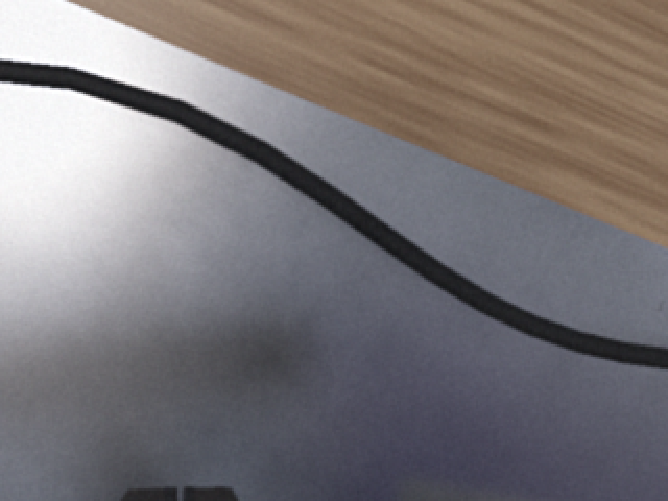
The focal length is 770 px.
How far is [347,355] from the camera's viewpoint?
187mm

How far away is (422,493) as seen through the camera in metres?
0.196

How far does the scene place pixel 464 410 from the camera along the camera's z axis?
0.644ft

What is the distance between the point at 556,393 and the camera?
0.662ft

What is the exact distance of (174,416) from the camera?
0.585 feet

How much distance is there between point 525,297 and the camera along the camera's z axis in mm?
197

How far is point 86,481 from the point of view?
17.5 cm

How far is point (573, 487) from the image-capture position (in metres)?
0.206
